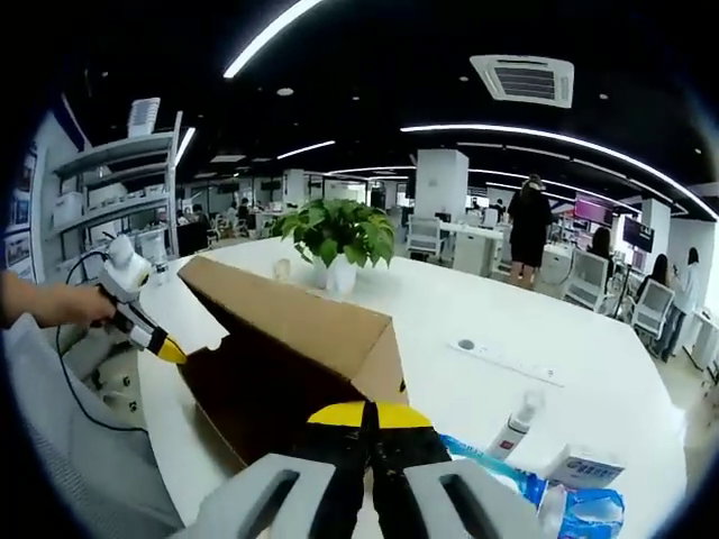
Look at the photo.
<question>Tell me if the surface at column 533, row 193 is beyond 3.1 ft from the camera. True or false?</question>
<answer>True</answer>
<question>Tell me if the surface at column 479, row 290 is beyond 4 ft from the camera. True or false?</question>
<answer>False</answer>
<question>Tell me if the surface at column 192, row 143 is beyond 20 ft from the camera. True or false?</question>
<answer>False</answer>
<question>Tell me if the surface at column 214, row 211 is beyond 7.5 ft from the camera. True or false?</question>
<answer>True</answer>
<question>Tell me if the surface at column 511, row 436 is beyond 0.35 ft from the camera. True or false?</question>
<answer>True</answer>
